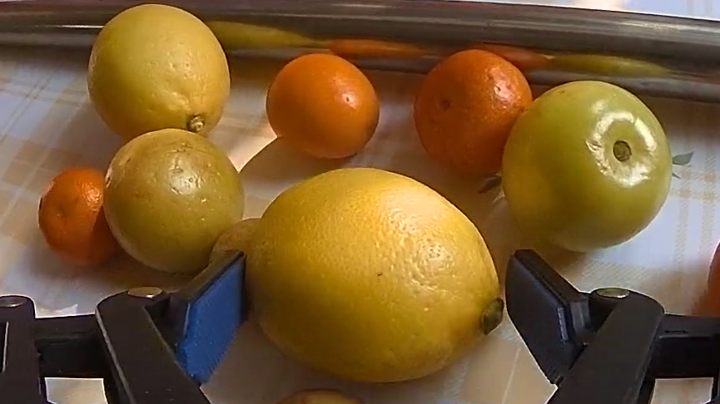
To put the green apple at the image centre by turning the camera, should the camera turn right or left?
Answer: right
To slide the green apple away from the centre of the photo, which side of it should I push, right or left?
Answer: left
